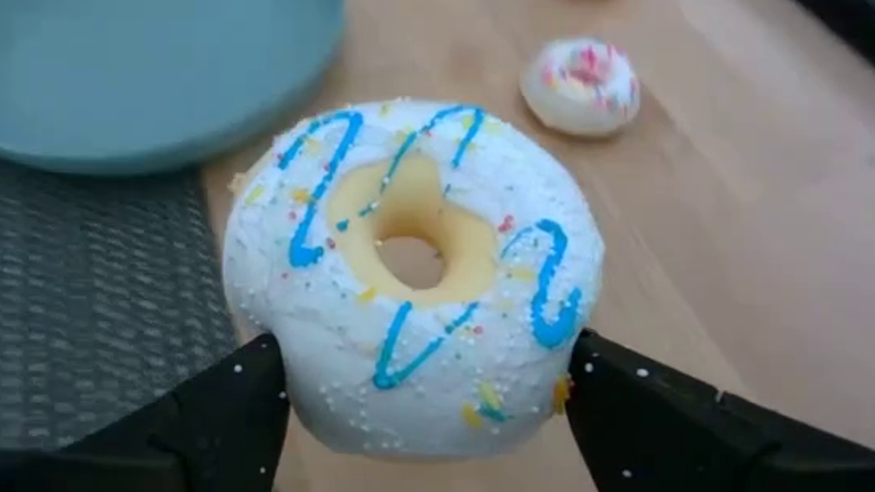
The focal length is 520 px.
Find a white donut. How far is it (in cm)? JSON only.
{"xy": [425, 368], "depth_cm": 8.4}
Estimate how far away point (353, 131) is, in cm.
10.3
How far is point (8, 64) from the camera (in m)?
0.224
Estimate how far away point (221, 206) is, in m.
0.189
